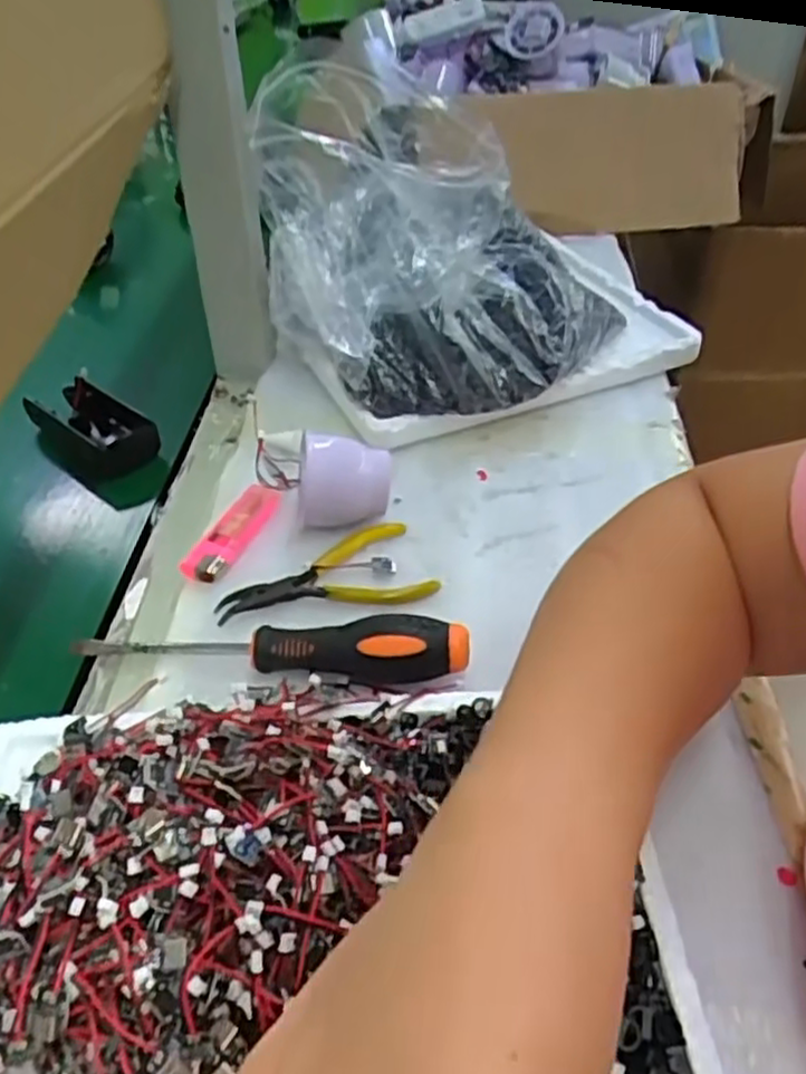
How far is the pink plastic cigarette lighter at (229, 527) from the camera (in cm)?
46.6
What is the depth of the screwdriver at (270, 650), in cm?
39.6
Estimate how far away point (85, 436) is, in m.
0.54
